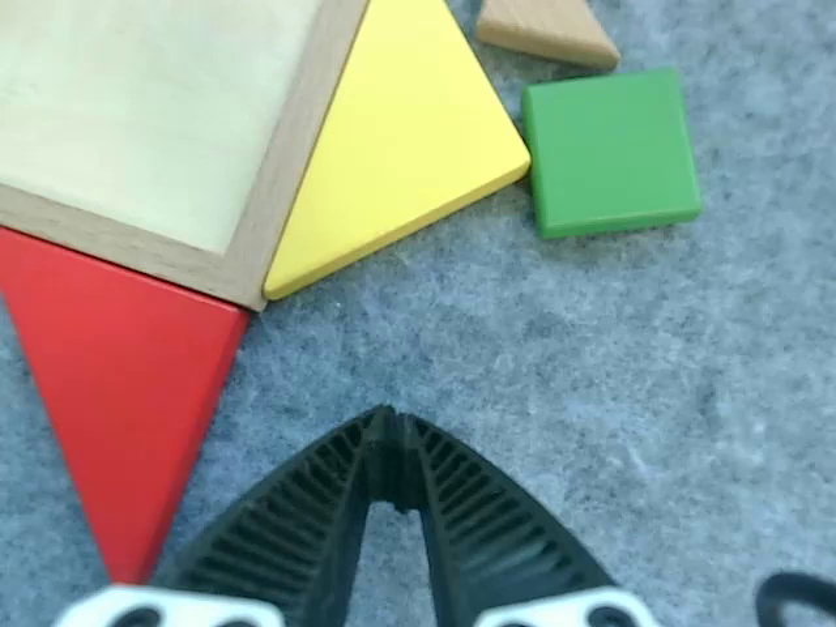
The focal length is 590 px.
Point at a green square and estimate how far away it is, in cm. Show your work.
Pixel: (608, 136)
Opposite edges: (533, 163), (689, 143)
Apparent size = √((689 - 533)² + (163 - 143)²) = 157 px
Actual size ≈ 3.4 cm
Distance = focal length · actual size / apparent size = 590 · 3.4 / 157 = 12.8 cm
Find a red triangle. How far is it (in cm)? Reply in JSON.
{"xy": [128, 352], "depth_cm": 13.0}
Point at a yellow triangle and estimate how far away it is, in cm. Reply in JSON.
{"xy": [419, 137], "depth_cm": 13.4}
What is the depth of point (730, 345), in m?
0.13
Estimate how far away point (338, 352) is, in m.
0.14
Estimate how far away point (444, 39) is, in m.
0.14
